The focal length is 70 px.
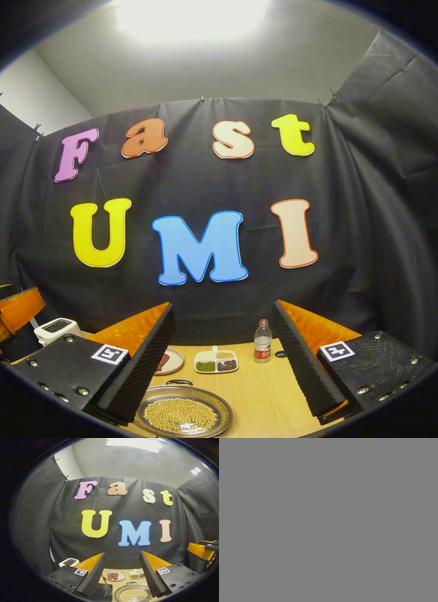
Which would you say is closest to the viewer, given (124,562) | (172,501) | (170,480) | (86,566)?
(86,566)

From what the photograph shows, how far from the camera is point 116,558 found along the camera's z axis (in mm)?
714

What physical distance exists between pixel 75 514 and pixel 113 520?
1.576 feet

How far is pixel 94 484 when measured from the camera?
0.946 metres

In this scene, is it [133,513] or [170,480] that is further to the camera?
[170,480]

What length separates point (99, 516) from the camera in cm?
85.1

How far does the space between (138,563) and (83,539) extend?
2.380 feet

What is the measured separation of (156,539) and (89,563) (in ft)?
2.833

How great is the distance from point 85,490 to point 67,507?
372mm

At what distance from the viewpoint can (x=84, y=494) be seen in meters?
0.925

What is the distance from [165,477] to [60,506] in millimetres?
2954

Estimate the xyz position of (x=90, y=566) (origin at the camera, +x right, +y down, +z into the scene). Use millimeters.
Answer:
(-35, 83, 91)

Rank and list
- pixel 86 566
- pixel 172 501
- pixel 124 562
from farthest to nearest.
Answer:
1. pixel 172 501
2. pixel 124 562
3. pixel 86 566

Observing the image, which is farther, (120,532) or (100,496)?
(100,496)

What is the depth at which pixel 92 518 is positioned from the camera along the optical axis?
0.846 metres

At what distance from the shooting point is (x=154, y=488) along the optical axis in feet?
2.783

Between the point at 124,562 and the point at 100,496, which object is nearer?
the point at 124,562

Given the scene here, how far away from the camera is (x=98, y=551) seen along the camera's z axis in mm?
745

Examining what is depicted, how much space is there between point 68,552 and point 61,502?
798 millimetres

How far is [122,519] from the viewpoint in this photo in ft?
2.669

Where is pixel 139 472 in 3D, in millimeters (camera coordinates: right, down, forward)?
(865, -1793, 1727)

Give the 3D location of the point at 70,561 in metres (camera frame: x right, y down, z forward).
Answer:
(-0.423, 0.462, 0.540)

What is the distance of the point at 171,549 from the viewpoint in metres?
0.632
